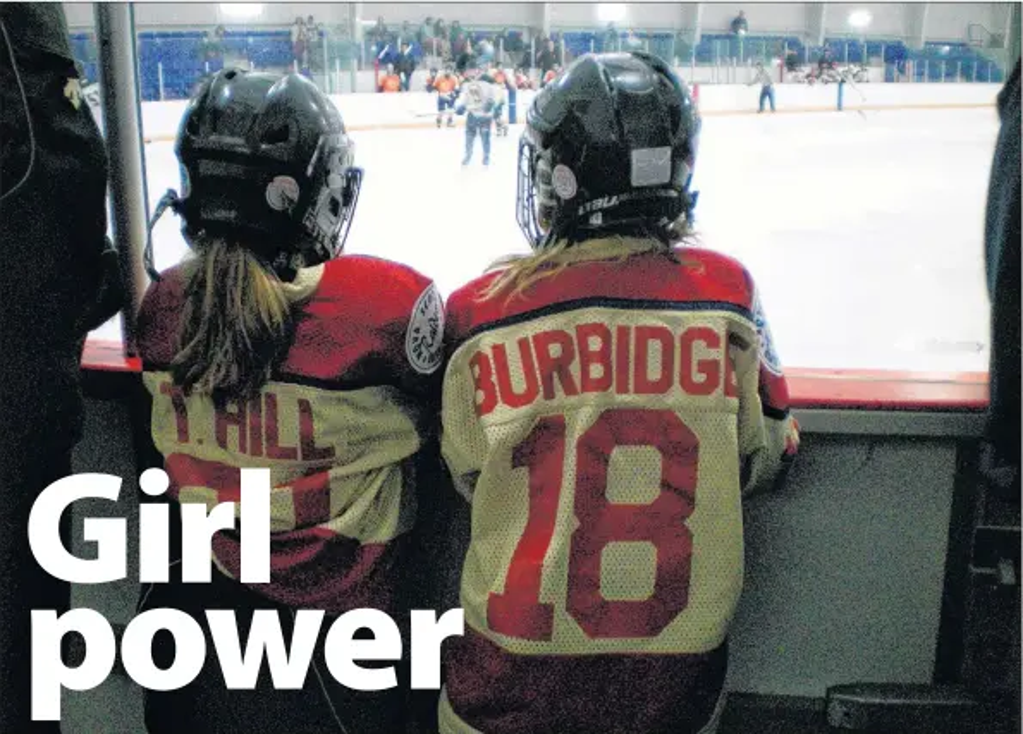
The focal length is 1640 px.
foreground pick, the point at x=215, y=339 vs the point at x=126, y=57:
point at x=215, y=339
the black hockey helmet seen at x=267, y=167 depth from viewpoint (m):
2.12
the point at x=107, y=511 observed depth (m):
2.59
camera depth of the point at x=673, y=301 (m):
2.07
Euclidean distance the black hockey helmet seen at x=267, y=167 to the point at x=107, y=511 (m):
0.75
